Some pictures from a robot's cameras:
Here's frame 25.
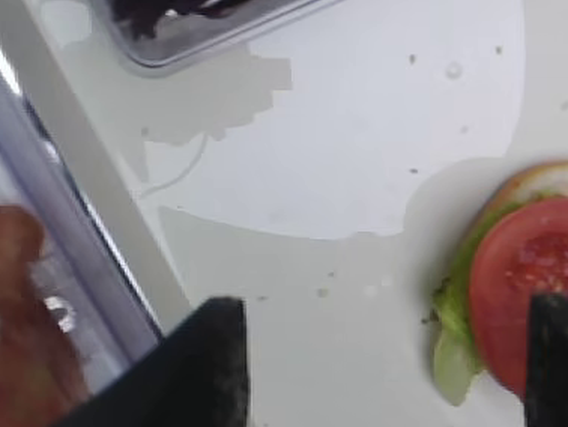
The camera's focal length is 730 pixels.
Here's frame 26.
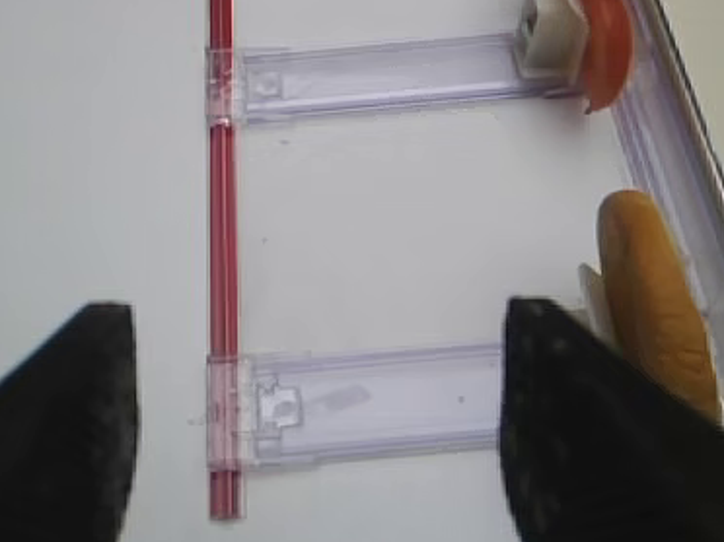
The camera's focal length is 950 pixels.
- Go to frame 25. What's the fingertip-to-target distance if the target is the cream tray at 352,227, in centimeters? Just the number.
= 14.2
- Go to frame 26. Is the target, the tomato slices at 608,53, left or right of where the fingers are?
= right
